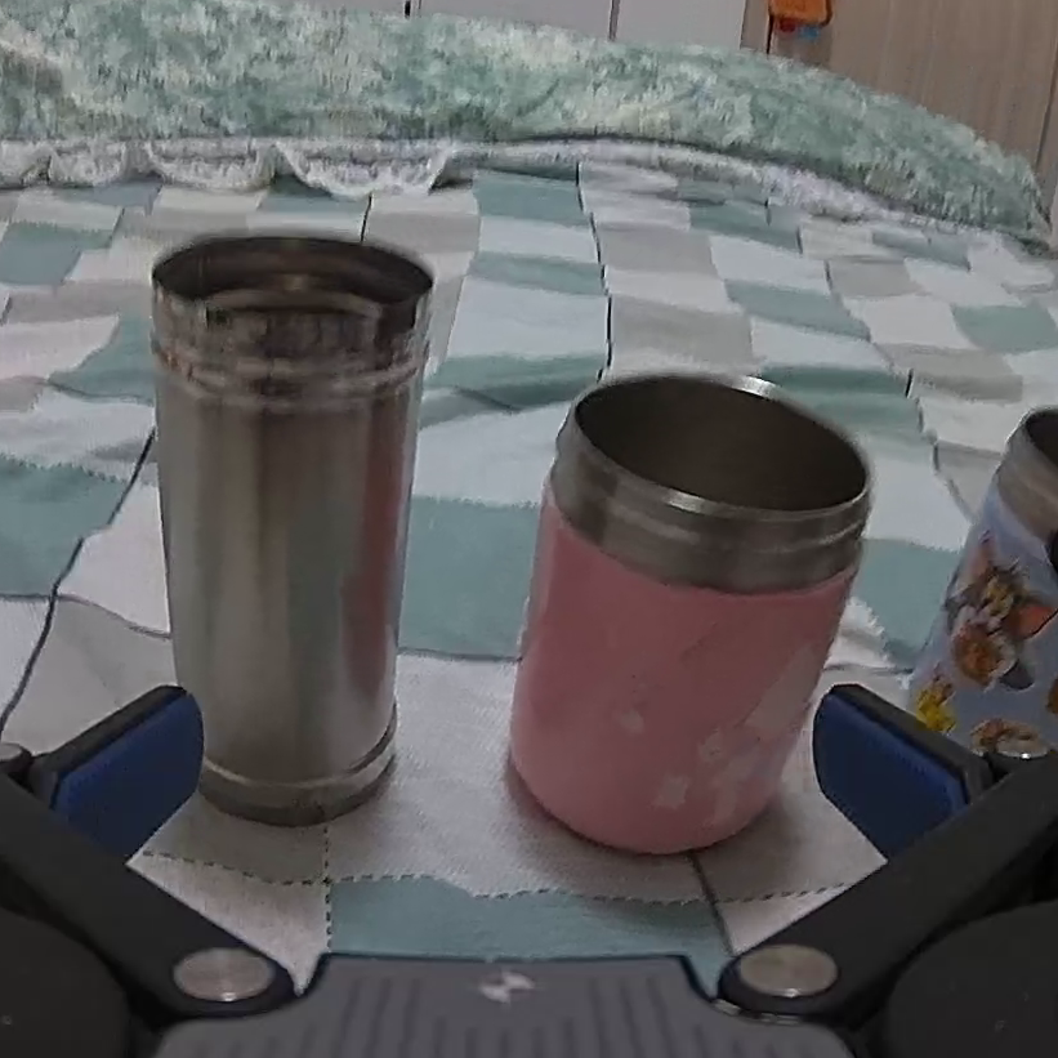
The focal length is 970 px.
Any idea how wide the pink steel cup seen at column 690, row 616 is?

About 7.5 cm

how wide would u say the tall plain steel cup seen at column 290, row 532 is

About 5.9 cm

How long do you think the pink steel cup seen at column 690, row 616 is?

About 13.2 cm

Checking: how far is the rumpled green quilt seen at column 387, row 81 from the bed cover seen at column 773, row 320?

About 56.1 cm

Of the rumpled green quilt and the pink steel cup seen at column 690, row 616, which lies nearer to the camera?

The pink steel cup

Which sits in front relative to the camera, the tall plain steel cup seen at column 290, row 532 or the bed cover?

The tall plain steel cup

